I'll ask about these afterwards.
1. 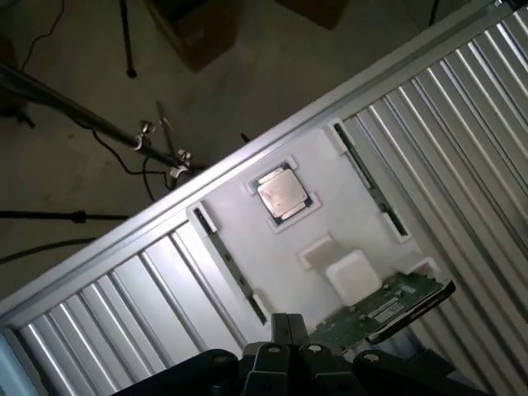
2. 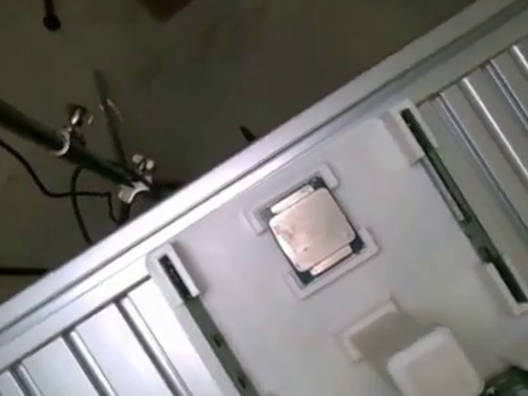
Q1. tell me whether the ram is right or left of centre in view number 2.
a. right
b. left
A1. a. right

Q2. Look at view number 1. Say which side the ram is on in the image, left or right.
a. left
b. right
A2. b. right

